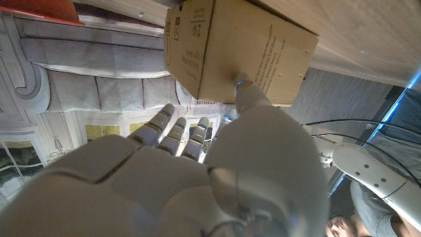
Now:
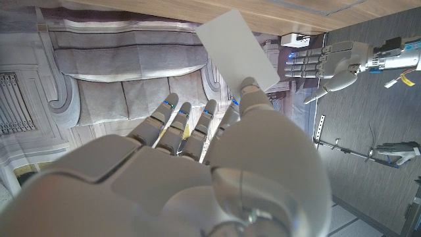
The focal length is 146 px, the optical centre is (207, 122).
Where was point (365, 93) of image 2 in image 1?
[316, 106]
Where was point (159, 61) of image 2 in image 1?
[135, 63]
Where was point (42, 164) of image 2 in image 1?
[9, 143]
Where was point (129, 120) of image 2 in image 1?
[101, 112]
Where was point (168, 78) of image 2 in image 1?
[142, 80]
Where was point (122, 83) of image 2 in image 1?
[95, 78]
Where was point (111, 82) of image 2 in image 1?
[84, 75]
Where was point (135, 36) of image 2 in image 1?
[111, 36]
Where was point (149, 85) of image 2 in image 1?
[123, 84]
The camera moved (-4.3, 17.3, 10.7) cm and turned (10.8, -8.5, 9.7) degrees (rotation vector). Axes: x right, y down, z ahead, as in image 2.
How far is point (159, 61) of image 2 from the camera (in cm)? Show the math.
Same point in image 1: (135, 63)
Lens distortion: small, but non-square pixels can throw off triangulation
Depth by eye ≈ 61.2 cm
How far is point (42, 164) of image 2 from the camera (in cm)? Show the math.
Same point in image 1: (9, 143)
Lens distortion: small
Without the rotation = (9, 143) rotated by (-10.8, 8.5, -9.7) degrees = (59, 195)
Parallax in y = 195 − 164 = 31 px
Pixels from centre = 195 − 122 = 73 px
Depth = (focal length × move down − pixels from centre × move ahead) / parallax = (146 × 17.3 − 73 × 10.7) / 31 = (2525.8 − 781.1) / 31 = 1744.7 / 31 = 56.3 cm
